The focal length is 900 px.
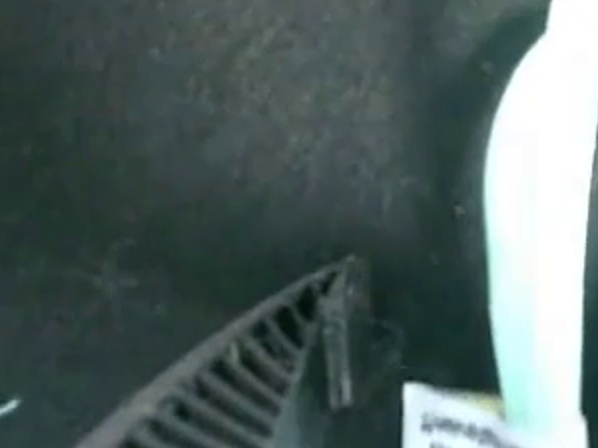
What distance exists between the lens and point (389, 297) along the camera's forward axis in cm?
14.8

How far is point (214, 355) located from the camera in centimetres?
11.4

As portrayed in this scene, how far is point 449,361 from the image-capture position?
146 mm

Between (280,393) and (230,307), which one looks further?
(230,307)

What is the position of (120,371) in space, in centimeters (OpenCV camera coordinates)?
(-2.9, 2.5, 16.1)

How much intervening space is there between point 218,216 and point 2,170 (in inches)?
1.49

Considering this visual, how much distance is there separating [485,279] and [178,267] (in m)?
0.051

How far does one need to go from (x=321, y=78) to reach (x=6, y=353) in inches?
2.83

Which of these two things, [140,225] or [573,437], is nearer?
[573,437]

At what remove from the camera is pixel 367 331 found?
0.488 feet

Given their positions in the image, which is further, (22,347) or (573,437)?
(22,347)

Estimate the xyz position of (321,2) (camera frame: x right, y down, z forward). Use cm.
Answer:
(0.4, -3.6, 14.5)

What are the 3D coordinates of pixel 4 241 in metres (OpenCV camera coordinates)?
(-0.049, 0.003, 0.163)

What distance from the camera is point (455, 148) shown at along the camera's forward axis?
14.2 cm

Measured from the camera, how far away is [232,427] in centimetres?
10.3

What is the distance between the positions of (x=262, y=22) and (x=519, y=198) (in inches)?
2.16

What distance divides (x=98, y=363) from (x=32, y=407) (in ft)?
0.046

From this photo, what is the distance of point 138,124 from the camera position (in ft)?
0.509

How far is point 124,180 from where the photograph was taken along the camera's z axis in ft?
0.515

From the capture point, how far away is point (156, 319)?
0.158 m

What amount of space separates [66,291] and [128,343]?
0.54 inches
